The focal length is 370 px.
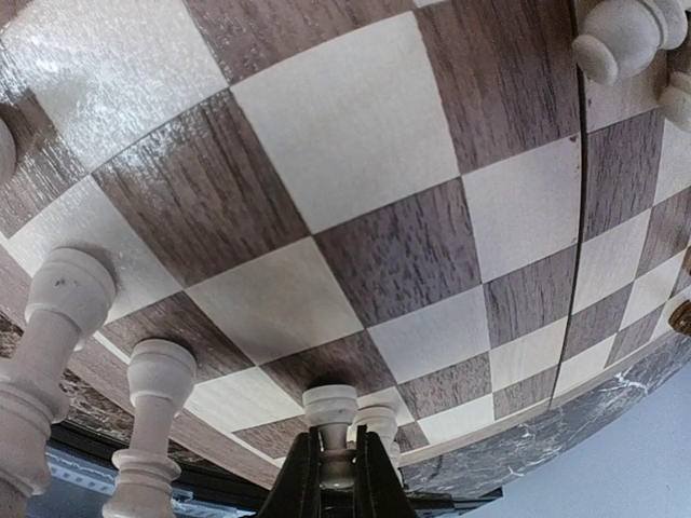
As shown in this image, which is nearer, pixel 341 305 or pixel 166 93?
pixel 166 93

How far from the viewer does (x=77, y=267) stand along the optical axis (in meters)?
0.060

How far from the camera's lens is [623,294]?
0.321 feet

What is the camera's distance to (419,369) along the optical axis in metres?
0.102

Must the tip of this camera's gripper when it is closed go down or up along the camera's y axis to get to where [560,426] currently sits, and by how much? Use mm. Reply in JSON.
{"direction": "down", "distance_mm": 88}

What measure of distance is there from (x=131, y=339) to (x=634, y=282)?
0.151 m

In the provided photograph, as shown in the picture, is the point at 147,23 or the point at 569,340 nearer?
the point at 147,23

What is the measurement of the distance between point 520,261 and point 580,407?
9.48 inches

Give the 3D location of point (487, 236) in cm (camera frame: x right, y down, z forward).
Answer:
(3.2, -0.5, 7.4)

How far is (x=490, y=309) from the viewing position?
9.0cm

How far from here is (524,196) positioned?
68 millimetres

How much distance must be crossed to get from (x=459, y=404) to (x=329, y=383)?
0.177 feet

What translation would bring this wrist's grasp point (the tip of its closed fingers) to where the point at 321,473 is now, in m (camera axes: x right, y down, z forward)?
(-0.004, -0.003, -0.018)

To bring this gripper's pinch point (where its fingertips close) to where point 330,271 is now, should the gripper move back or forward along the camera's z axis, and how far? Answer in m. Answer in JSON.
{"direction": "back", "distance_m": 0.019}

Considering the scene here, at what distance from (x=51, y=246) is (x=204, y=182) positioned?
0.038 metres

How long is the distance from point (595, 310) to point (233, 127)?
0.117m

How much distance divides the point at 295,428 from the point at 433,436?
0.199 ft

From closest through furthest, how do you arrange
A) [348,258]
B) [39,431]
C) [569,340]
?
[39,431]
[348,258]
[569,340]

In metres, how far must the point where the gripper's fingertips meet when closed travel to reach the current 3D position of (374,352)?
0.030

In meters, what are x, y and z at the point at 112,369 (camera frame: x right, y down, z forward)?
(-0.062, 0.031, 0.088)

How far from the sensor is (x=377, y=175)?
0.204ft

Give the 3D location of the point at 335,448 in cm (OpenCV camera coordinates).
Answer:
(0.0, 4.6, 8.3)

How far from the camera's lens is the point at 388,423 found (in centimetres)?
11.1

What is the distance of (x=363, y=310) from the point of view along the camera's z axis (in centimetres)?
8.3

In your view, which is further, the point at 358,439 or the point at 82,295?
the point at 358,439

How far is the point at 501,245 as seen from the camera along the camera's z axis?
7.6 centimetres

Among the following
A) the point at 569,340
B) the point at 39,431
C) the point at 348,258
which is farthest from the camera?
the point at 569,340
